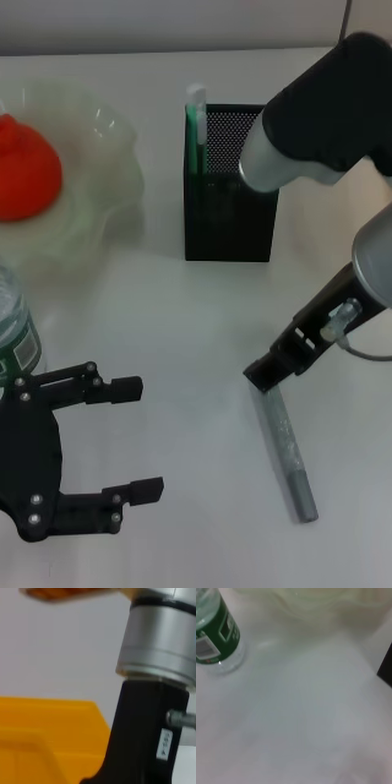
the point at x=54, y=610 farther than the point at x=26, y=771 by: 0.40 m
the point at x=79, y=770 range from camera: 0.54 m
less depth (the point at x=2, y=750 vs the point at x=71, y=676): The point at x=2, y=750
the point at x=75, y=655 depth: 0.82 m
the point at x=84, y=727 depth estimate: 0.53 m
